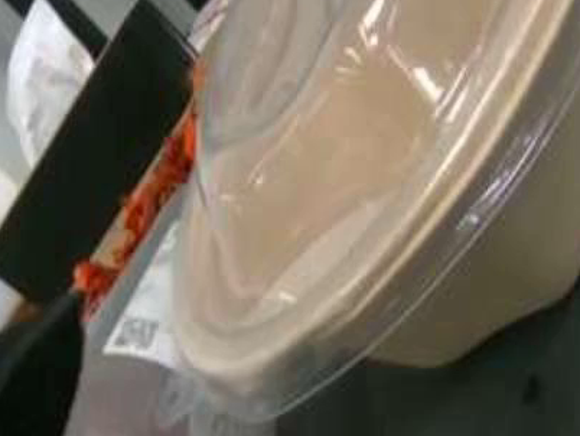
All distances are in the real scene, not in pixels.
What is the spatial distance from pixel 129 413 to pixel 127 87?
47.1cm

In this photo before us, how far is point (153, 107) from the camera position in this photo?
25.48 inches

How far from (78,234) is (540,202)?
0.585m

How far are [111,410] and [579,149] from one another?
131 mm

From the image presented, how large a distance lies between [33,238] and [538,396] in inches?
23.27

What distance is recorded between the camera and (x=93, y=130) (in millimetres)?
645

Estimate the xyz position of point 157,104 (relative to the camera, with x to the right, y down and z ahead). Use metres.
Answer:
(-0.121, -0.076, 0.646)

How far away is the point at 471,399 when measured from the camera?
0.597 ft

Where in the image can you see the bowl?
[414,116]

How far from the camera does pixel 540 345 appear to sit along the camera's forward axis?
0.171m

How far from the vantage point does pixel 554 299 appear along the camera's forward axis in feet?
0.558

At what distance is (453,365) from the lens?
0.193 metres

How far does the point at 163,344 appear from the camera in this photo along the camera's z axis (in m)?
0.216

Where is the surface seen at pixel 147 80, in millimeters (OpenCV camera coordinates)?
(-128, -92, 638)

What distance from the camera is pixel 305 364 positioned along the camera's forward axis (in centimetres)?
14.5
